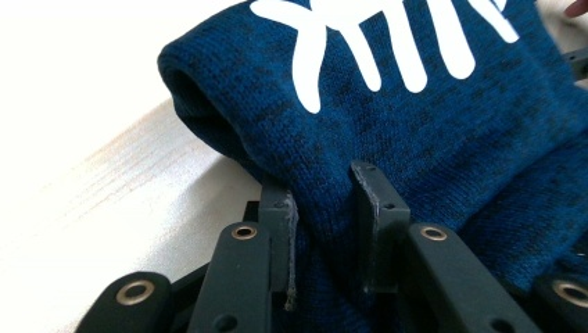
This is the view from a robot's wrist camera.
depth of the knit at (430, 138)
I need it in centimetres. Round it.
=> about 13 centimetres
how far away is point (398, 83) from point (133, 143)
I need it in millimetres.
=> about 117 millimetres
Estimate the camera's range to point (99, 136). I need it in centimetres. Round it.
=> about 12 centimetres
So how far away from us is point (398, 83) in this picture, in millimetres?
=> about 131 millimetres
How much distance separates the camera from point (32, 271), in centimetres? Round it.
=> about 10 centimetres
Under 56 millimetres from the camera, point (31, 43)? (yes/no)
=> no
